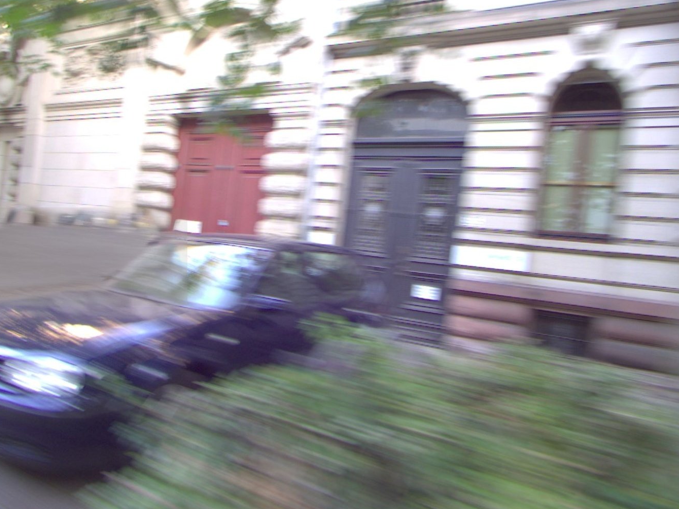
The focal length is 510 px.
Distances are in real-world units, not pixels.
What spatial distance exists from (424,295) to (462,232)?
45.0 inches

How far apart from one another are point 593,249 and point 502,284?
1234 mm

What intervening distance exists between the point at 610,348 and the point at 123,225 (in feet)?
30.5

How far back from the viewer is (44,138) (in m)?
12.9

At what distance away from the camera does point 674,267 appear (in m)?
6.39

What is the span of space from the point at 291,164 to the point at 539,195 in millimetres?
4109

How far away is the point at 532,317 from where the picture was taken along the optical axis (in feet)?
24.0

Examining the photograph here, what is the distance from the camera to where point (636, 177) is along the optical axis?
6647mm

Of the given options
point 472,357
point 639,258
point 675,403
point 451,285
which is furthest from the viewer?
point 451,285

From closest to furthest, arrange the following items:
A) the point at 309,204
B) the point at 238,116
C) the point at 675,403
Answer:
the point at 238,116 → the point at 675,403 → the point at 309,204

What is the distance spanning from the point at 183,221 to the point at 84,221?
2.92 metres

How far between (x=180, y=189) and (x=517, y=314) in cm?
731

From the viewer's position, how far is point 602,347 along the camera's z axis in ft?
21.7

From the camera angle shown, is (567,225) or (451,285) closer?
(567,225)

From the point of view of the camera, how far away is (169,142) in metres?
10.8

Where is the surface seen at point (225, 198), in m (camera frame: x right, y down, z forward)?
(-2.33, -1.10, 10.32)

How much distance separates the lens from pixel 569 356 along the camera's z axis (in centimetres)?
711

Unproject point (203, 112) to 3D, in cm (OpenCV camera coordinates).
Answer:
(-99, -99, 369)

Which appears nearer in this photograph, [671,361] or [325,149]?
[671,361]

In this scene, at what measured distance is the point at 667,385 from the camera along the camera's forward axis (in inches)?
246

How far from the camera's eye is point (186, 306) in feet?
10.8

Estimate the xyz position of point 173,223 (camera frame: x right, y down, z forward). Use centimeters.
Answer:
(-361, -65, 1093)
